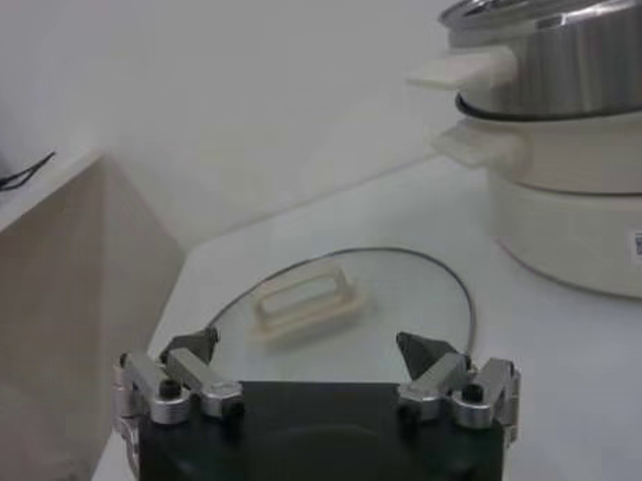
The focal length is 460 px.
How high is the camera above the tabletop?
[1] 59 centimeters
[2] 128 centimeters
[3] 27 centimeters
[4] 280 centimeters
[3] 27 centimeters

